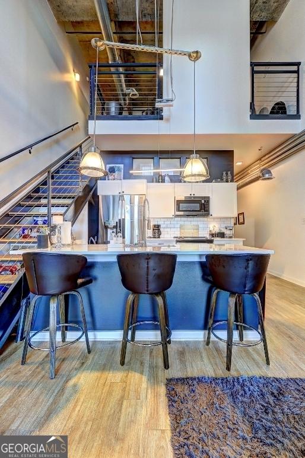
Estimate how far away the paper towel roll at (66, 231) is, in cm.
253.1
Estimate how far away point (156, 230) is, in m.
4.670
